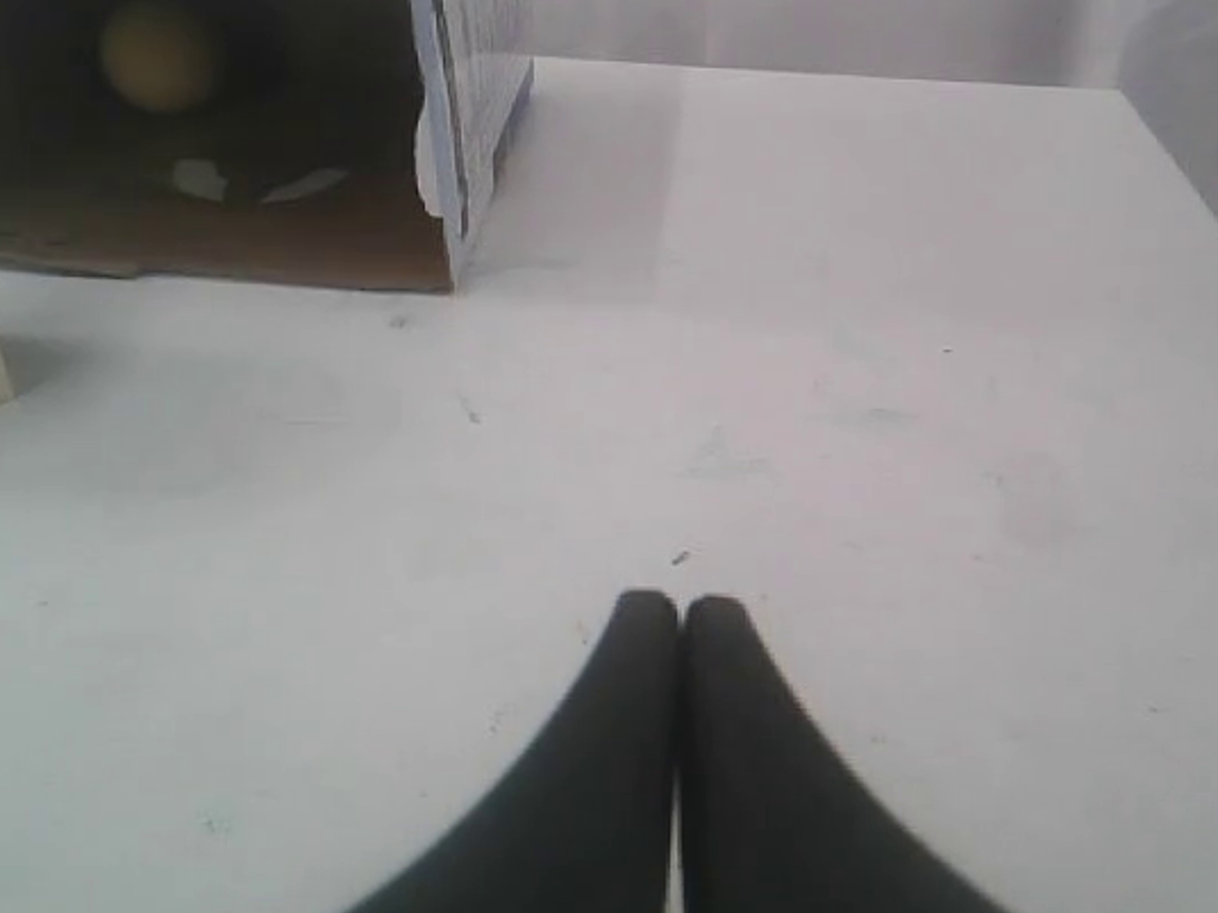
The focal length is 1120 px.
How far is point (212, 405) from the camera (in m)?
0.400
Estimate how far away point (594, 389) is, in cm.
41.9
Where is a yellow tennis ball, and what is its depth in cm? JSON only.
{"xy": [162, 53], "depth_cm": 56.4}
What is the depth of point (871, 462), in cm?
39.2
